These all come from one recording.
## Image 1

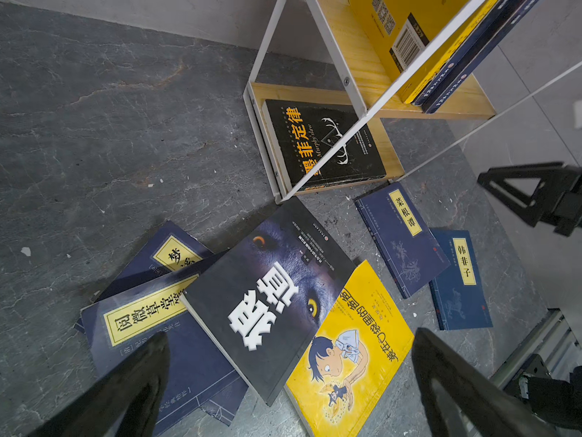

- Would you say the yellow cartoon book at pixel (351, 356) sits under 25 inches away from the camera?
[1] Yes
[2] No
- 1
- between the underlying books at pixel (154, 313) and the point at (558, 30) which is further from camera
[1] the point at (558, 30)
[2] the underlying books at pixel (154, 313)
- 1
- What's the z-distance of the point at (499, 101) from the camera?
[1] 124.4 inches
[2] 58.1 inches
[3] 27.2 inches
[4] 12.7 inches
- 3
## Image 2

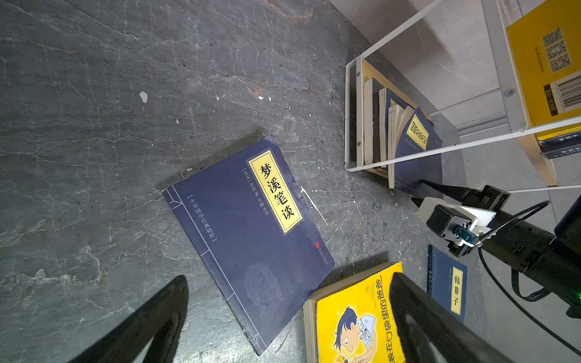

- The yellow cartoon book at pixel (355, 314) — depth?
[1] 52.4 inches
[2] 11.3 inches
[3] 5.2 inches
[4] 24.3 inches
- 2
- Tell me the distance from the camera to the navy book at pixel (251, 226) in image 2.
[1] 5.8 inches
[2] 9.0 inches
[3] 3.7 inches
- 2
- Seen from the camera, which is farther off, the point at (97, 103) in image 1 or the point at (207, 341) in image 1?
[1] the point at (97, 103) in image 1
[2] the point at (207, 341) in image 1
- 1
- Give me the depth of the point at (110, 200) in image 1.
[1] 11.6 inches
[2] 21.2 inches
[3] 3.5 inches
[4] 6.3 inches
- 1
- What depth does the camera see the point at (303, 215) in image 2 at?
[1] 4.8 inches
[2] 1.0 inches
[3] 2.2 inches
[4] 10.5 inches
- 4
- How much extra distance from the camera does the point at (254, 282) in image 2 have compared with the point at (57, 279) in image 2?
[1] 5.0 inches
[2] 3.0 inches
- 2
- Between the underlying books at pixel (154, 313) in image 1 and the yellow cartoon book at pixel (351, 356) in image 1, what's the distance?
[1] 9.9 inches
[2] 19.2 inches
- 1
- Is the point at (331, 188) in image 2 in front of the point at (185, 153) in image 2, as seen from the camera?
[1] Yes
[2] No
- 2
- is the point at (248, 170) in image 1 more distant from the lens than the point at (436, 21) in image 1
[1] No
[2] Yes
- 2
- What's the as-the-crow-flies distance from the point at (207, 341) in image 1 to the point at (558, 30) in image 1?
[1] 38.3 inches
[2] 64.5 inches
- 1
